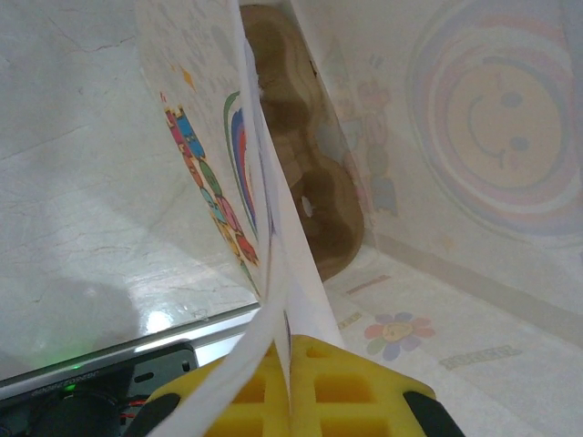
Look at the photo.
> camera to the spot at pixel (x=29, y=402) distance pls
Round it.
It's roughly 28 centimetres from the lens.
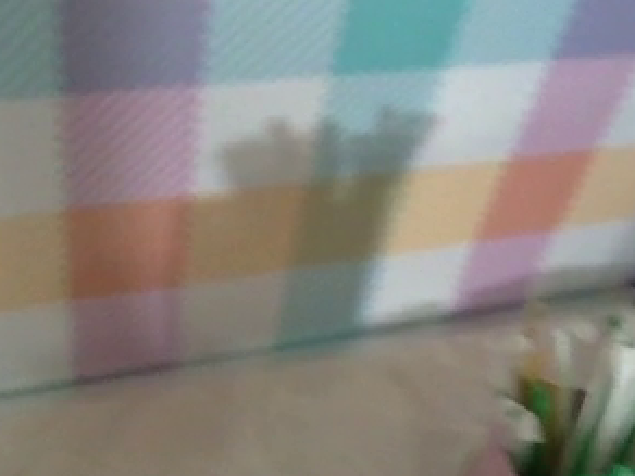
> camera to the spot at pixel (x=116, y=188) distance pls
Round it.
It's roughly 57 centimetres from the lens.
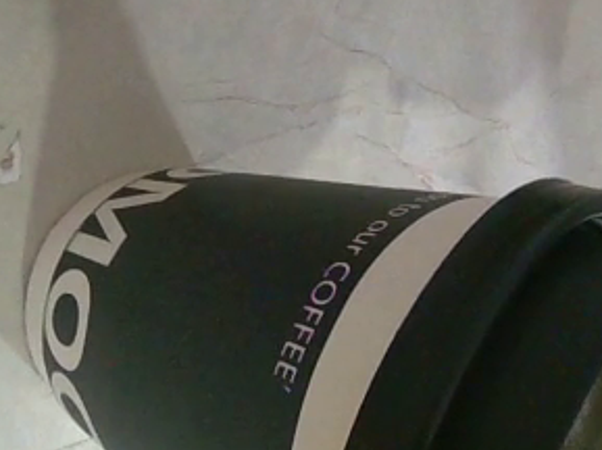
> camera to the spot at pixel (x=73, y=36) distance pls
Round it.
It's roughly 17 centimetres from the lens.
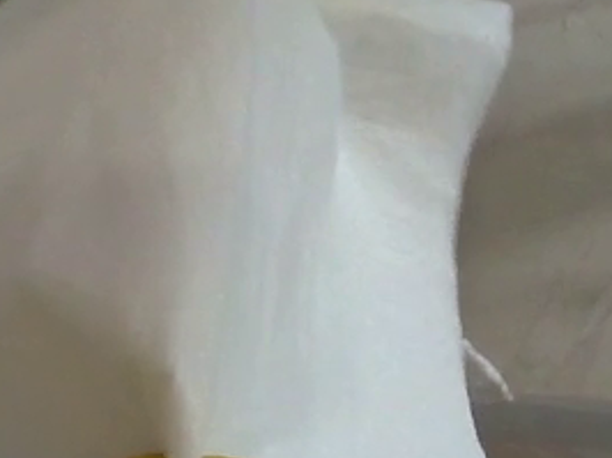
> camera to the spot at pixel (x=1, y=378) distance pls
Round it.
It's roughly 11 centimetres from the lens.
